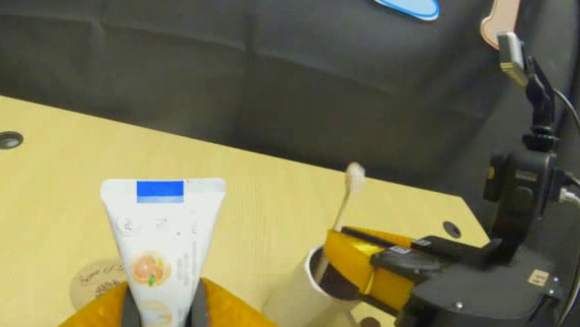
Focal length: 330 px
Point (4, 59) appears at a camera distance of 57.4 centimetres.
Of point (79, 290) and point (417, 110), the one sitting further away is point (417, 110).
Between point (3, 189) and point (265, 33), the one that comes first in depth is point (3, 189).
Point (330, 313) appears at a camera distance of 30.0 centimetres.
In camera coordinates, point (236, 51) has a depth of 70.1 centimetres.
The estimated distance from point (265, 33) to point (417, 110) is 46.5 centimetres.
